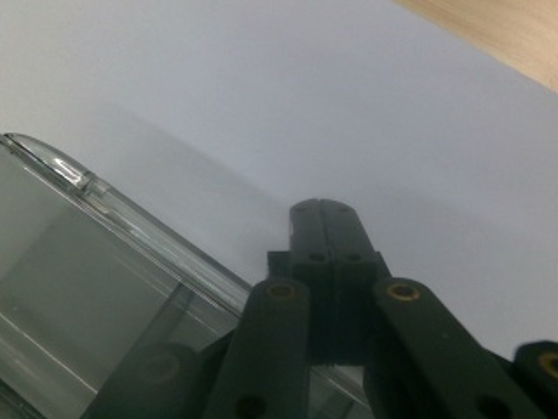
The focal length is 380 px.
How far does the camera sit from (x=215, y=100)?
0.161m

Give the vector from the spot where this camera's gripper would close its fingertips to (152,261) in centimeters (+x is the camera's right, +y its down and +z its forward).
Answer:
(-5.4, 1.1, 1.8)

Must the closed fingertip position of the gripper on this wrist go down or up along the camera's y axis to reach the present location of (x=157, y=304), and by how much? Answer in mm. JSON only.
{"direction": "down", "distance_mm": 24}

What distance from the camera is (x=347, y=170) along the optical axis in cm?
15.3

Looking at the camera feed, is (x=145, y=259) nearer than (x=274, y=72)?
Yes

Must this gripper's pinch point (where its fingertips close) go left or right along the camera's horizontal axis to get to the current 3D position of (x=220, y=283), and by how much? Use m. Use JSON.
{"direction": "left", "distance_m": 0.030}

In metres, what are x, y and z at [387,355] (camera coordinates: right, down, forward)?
(0.019, 0.025, 0.065)

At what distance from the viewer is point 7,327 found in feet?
0.381

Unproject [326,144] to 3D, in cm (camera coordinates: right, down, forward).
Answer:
(2.0, -2.7, 15.6)

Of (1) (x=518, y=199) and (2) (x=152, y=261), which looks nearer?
(2) (x=152, y=261)

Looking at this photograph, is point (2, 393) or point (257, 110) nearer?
point (2, 393)

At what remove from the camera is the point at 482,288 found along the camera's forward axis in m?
0.141

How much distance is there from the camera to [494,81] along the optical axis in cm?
16.7

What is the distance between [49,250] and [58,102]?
66mm

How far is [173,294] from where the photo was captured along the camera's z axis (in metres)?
0.125

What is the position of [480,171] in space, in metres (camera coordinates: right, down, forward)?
(0.083, -0.016, 0.154)

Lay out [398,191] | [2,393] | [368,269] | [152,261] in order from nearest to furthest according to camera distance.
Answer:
[368,269]
[2,393]
[152,261]
[398,191]

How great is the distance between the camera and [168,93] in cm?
16.1

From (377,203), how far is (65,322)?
0.381 feet

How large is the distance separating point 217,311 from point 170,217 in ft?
0.144

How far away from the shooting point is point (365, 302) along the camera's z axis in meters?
0.076

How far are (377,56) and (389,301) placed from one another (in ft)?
0.440

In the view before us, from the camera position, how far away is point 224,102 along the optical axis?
0.161m

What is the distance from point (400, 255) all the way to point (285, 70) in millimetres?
92

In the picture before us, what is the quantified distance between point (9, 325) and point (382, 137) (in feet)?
0.485

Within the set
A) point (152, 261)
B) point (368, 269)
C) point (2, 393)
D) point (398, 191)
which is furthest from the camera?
point (398, 191)

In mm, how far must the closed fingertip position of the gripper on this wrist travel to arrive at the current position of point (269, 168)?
49
